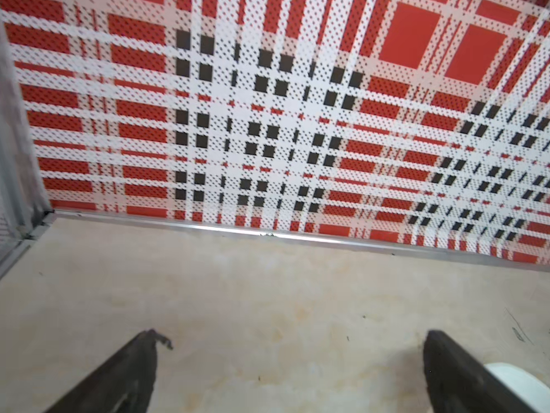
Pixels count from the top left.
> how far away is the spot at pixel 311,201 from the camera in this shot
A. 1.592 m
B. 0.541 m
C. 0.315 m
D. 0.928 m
B.
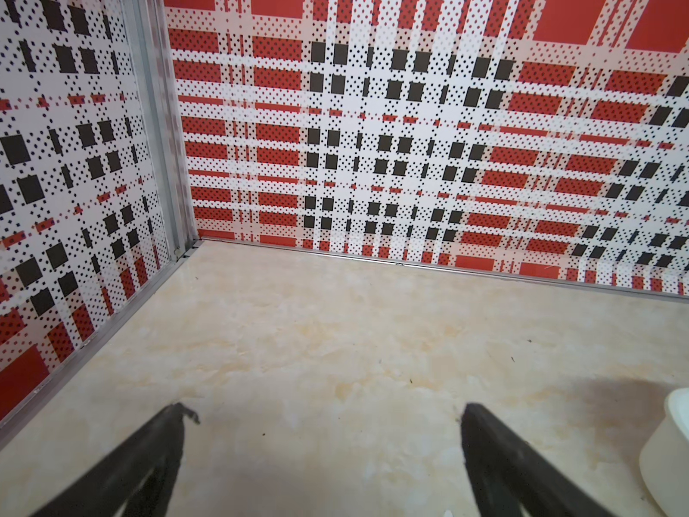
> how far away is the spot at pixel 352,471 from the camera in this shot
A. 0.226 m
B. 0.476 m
A.
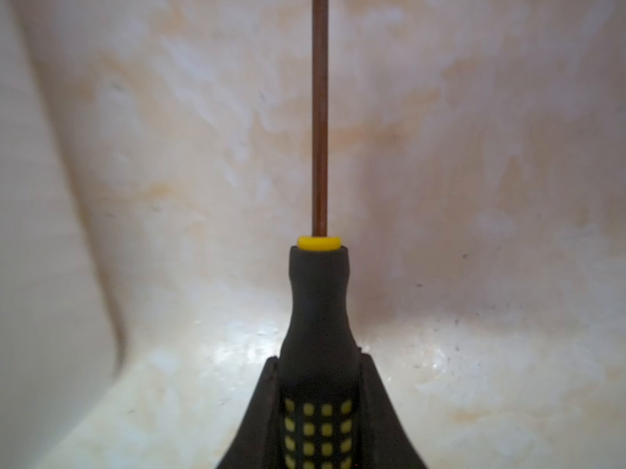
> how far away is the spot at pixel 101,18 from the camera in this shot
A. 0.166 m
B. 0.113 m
B.
